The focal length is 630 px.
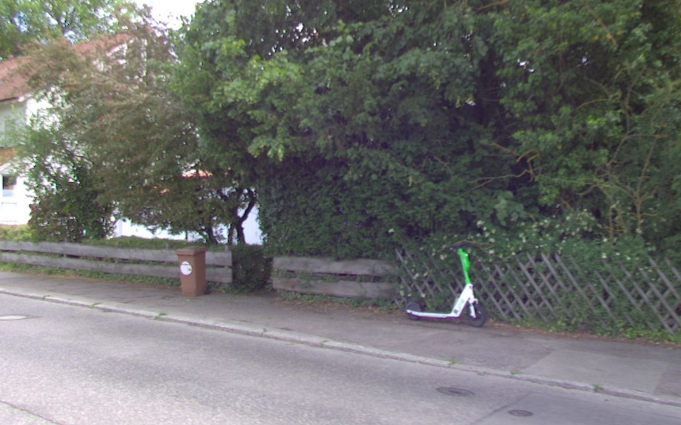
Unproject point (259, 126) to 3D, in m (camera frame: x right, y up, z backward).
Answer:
(-1.25, 1.29, -9.80)

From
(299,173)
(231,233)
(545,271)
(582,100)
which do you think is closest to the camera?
(545,271)

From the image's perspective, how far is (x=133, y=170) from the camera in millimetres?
13173

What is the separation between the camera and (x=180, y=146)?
12159 millimetres

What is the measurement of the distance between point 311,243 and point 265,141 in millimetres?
2214

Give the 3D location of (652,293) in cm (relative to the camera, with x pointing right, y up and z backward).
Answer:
(387, -98, -774)

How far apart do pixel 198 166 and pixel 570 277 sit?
295 inches

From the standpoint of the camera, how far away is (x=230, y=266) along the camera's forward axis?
12.6 metres

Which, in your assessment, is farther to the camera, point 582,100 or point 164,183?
point 164,183

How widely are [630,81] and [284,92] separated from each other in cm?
497

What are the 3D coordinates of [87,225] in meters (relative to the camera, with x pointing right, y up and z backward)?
(-6.69, -0.32, -16.89)

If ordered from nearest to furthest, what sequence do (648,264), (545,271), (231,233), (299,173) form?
1. (648,264)
2. (545,271)
3. (299,173)
4. (231,233)

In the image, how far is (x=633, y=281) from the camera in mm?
7818

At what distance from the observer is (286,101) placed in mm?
9361

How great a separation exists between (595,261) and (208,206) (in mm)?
7389

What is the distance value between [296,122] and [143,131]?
430 centimetres

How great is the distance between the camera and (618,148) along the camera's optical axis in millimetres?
9219

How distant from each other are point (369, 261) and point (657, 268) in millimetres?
4403

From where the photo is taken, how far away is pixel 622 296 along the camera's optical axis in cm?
802

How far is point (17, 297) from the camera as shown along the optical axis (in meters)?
13.0

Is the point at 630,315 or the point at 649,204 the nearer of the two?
the point at 630,315

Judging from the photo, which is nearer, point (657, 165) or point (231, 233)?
point (657, 165)

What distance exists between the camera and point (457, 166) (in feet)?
32.2
